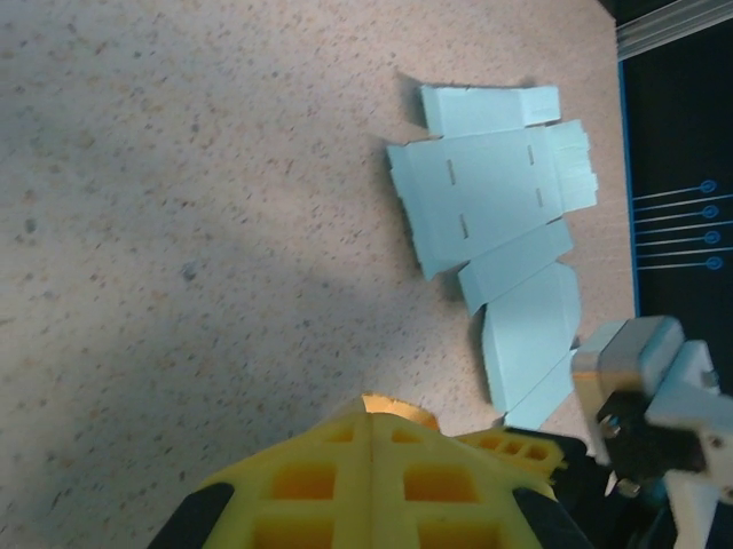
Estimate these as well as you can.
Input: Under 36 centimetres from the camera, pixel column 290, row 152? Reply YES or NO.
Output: YES
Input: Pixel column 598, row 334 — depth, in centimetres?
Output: 15.7 centimetres
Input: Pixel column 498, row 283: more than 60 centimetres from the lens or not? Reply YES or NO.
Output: NO
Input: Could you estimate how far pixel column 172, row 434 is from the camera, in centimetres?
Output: 20.2 centimetres
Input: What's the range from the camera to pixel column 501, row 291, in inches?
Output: 15.4 inches
